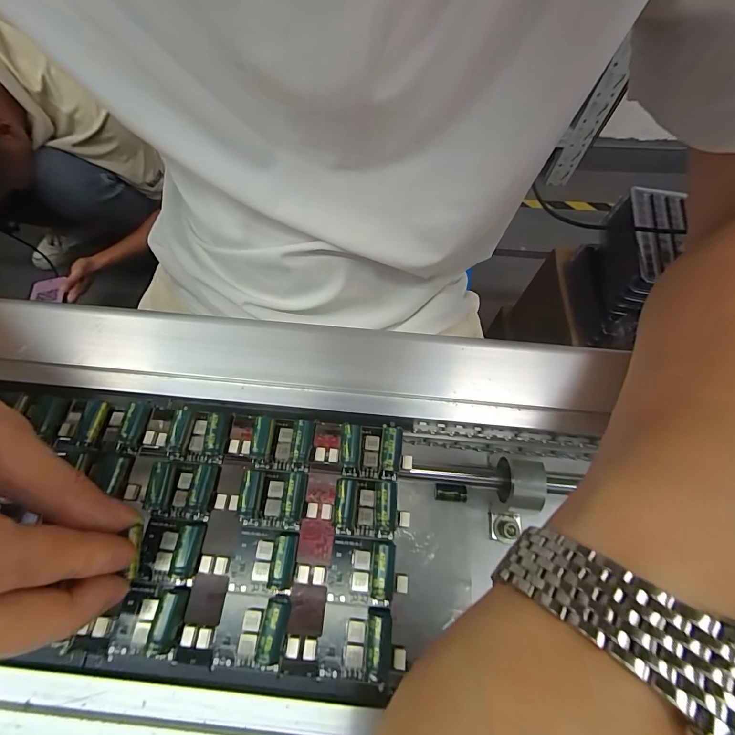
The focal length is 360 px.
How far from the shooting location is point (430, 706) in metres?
0.084

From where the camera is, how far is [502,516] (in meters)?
0.257

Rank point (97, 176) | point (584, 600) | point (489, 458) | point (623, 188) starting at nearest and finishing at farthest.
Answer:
point (584, 600)
point (489, 458)
point (97, 176)
point (623, 188)

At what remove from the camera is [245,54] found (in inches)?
7.50

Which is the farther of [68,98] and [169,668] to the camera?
[68,98]

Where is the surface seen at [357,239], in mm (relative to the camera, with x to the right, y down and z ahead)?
(-8, -102, 285)

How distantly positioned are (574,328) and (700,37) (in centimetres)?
45.0

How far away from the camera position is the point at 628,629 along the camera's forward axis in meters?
0.076

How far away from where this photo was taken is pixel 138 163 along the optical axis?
76.8 cm

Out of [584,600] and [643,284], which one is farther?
[643,284]

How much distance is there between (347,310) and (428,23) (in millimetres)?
209

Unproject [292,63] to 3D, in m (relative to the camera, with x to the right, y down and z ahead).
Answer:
(-0.040, -0.164, 0.193)

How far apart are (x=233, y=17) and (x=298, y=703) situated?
12.01 inches

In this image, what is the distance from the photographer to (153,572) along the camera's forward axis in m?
0.156

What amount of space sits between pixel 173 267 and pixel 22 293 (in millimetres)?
1057

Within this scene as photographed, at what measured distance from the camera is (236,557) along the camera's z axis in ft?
0.519

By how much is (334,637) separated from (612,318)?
56.0 centimetres

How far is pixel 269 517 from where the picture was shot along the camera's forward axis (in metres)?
0.165

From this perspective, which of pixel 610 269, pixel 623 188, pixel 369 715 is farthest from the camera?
pixel 623 188

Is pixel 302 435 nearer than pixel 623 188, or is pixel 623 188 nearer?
pixel 302 435

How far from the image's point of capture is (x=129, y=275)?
112.4 centimetres

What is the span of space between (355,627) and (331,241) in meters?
0.255

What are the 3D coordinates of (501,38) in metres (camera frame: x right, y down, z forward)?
(0.071, -0.174, 0.190)
